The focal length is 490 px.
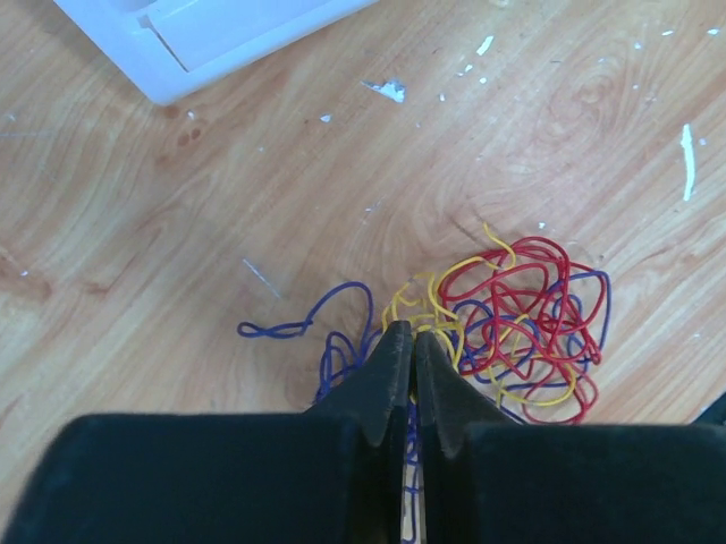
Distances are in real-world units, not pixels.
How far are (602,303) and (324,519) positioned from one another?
22.1cm

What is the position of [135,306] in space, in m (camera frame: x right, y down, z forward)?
(-0.094, 0.014, 0.214)

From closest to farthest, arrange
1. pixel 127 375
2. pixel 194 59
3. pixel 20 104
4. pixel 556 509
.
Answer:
pixel 556 509
pixel 194 59
pixel 20 104
pixel 127 375

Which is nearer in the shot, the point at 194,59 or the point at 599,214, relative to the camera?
the point at 194,59

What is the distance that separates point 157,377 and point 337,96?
142 millimetres

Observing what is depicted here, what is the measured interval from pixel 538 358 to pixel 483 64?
0.134 metres

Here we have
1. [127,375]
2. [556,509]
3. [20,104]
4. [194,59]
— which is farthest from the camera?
[127,375]

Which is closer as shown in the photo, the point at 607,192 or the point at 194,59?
the point at 194,59

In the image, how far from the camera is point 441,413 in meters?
0.081

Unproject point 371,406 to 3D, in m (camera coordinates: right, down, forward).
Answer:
(0.002, 0.023, 0.085)

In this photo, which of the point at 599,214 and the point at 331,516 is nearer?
the point at 331,516

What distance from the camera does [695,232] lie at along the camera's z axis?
8.43 inches

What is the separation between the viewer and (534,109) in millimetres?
199

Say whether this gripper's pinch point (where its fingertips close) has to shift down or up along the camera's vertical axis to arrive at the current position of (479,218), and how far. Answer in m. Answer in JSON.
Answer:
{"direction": "up", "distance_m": 0.043}

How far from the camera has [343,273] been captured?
0.213 metres

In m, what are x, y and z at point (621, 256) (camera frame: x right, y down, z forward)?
(0.120, -0.007, 0.216)

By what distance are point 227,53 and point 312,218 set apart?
7.0cm

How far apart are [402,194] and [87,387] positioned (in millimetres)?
158

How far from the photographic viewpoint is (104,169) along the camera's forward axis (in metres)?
0.201

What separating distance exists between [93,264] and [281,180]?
83mm

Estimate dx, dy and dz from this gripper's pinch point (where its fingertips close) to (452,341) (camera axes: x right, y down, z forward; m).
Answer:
(0.025, 0.012, 0.072)

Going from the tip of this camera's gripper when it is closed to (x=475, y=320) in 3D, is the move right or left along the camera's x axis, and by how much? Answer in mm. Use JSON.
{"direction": "right", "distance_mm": 36}

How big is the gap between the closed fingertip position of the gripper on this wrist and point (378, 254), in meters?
0.070

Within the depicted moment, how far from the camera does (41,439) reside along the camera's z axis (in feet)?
0.742

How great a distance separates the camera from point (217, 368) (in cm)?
22.2

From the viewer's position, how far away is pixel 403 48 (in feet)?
0.632

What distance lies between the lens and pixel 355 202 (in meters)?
0.206
